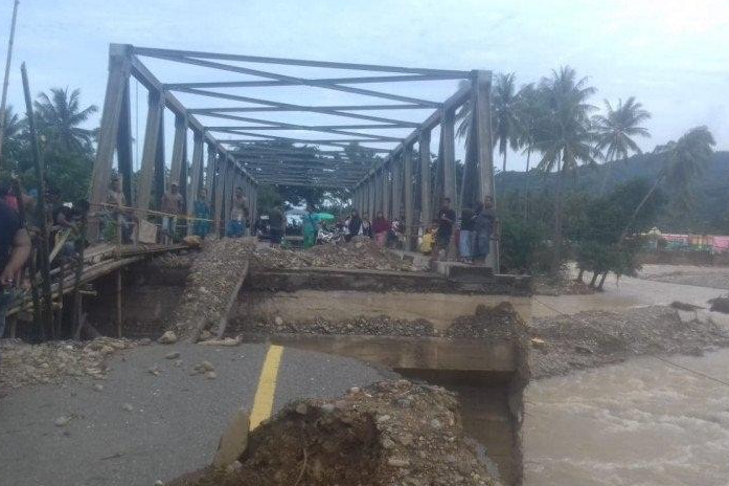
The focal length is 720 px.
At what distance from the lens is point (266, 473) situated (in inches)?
141

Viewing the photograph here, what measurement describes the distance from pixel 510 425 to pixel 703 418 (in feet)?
32.7

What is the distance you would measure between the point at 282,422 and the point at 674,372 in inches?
820

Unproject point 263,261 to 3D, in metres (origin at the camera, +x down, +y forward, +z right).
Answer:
(0.26, 10.18, -1.43)

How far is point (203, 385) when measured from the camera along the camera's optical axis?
5.47 metres

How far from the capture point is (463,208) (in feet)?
40.0

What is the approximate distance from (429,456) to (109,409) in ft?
8.04

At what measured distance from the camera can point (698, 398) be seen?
735 inches

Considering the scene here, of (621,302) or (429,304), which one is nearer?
(429,304)

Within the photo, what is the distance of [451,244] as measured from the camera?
489 inches

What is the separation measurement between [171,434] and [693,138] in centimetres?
5757

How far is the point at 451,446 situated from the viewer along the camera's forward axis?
3740 millimetres

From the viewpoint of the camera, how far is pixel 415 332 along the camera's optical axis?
9.54m

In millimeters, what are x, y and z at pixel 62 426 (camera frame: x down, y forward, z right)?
(1156, 4587, -1905)

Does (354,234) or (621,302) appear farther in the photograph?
(621,302)

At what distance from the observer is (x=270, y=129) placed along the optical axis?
18.9 m

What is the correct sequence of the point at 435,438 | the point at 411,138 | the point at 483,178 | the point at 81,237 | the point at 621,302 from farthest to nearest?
the point at 621,302 > the point at 411,138 > the point at 483,178 > the point at 81,237 > the point at 435,438

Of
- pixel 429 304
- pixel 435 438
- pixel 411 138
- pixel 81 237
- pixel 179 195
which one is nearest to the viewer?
pixel 435 438

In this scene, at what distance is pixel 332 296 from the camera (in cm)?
976

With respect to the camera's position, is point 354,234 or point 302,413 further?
point 354,234

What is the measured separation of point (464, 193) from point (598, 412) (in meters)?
7.50

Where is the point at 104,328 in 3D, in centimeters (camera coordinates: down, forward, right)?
(112, 956, -343)

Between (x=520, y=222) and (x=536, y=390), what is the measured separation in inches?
721
